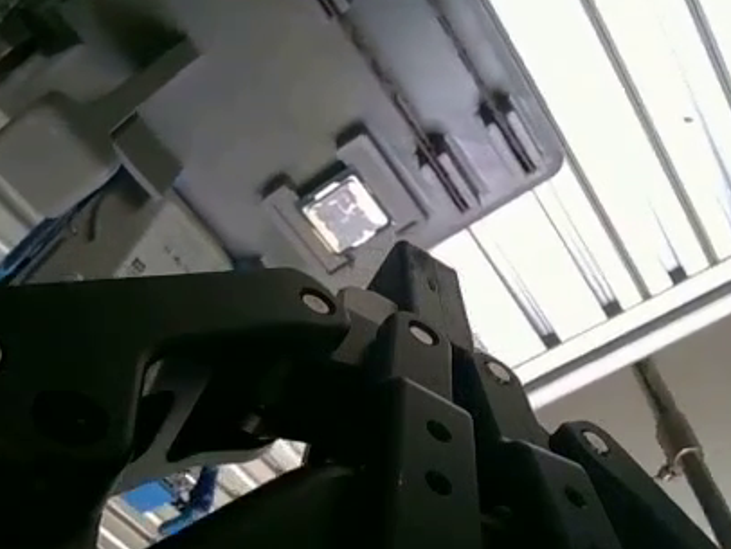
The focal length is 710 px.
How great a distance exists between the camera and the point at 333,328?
10.8 cm

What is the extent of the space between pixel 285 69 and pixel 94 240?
116mm

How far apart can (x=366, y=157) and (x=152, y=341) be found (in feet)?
0.88

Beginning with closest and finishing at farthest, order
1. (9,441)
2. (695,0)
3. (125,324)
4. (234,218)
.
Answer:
(9,441) < (125,324) < (695,0) < (234,218)

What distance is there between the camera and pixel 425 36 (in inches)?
12.72

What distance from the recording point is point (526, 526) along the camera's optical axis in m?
0.08

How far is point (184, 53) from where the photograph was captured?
0.32 m

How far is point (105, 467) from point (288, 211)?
29.7 cm

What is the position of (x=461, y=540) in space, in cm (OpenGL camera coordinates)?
(1.0, -2.8, -7.3)

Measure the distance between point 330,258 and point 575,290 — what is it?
0.456 ft

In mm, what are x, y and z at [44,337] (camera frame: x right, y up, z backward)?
(-35, -7, -79)

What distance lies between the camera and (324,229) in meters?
0.36

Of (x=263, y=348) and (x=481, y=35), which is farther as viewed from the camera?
(x=481, y=35)

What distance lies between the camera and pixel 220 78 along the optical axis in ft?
1.11

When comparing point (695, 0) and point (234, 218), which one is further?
point (234, 218)

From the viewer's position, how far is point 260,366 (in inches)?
4.07

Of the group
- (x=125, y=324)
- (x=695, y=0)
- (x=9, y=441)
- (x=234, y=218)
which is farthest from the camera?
(x=234, y=218)

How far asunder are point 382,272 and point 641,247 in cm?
26.7

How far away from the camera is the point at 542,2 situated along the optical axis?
1.060 feet

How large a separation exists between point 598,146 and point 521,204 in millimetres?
48

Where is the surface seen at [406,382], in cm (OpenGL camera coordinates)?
(0.6, -1.5, -9.6)

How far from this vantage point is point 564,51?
0.33 meters

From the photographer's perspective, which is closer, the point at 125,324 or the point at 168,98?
the point at 125,324
